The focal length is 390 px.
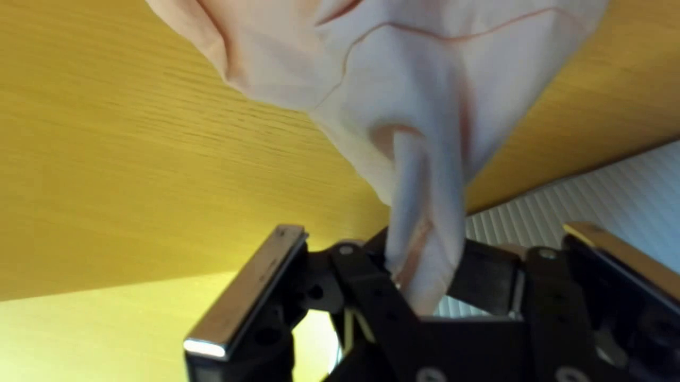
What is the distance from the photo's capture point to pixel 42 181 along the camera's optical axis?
321mm

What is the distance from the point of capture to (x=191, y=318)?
42.1 cm

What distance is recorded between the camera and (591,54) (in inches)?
8.58

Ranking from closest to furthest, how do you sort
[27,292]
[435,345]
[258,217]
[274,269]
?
[435,345] → [274,269] → [258,217] → [27,292]

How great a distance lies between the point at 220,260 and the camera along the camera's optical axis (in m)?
0.36

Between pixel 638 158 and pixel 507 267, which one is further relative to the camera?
pixel 638 158

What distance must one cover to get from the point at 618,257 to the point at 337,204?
0.21m

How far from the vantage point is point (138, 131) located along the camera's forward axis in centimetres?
28.1

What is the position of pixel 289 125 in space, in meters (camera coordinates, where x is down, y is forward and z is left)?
(-0.045, 0.266, 0.034)

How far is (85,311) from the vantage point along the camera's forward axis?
434mm

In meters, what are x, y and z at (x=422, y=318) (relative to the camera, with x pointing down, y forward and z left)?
(0.032, 0.098, -0.021)

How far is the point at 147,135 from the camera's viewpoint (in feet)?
0.93

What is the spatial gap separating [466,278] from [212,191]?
222mm

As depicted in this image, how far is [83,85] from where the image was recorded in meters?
0.26

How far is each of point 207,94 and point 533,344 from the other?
239mm

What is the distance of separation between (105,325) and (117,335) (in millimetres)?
20

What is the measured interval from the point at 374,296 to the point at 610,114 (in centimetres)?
22.4

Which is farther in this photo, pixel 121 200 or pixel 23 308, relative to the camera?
pixel 23 308

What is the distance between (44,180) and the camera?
32.0cm

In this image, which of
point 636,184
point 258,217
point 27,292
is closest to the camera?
point 636,184

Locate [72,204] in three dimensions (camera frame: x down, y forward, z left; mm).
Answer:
(12, 334, 228)

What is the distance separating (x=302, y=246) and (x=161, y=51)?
18.6cm

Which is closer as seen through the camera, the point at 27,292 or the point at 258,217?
the point at 258,217
